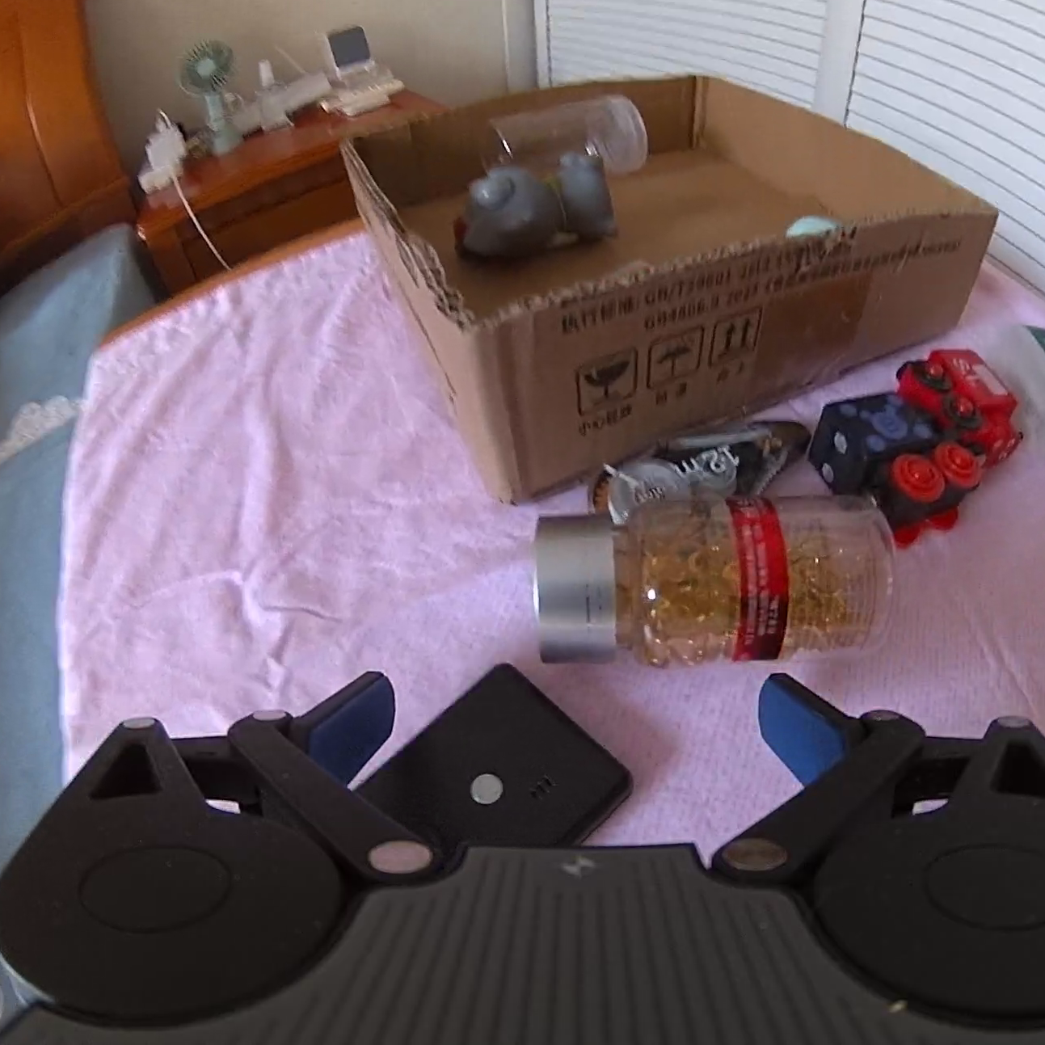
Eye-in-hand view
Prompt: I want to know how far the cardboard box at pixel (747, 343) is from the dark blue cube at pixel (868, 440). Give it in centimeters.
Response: About 5.2 centimeters.

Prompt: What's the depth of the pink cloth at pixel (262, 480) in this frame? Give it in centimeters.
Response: Depth: 21.4 centimeters.

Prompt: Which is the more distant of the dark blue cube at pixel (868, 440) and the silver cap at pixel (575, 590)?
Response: Probably the dark blue cube.

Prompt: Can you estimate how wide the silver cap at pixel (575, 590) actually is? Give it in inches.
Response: Around 0.7 inches across.

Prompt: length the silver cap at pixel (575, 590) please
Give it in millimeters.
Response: 36 millimeters.

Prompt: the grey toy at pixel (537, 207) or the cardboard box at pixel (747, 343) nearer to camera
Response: Pretty sure it's the cardboard box.

